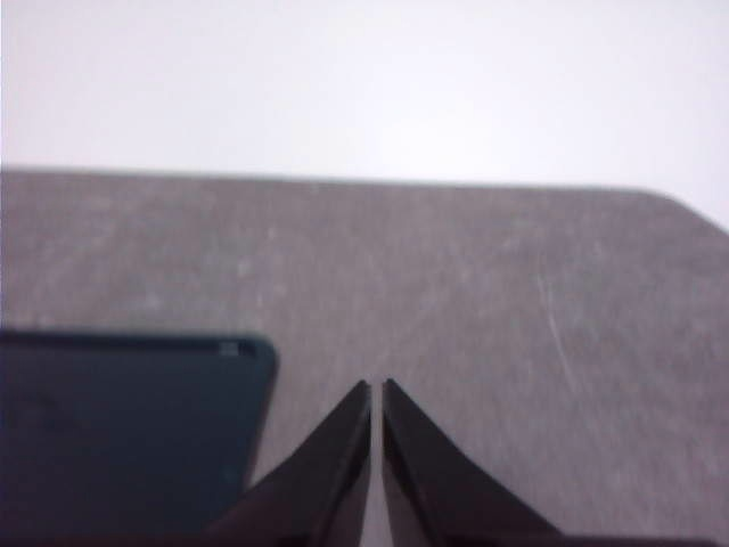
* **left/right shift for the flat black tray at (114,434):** Left by 147mm.
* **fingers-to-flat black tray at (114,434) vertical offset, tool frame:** Down by 119mm.
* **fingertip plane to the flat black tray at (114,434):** 134mm.
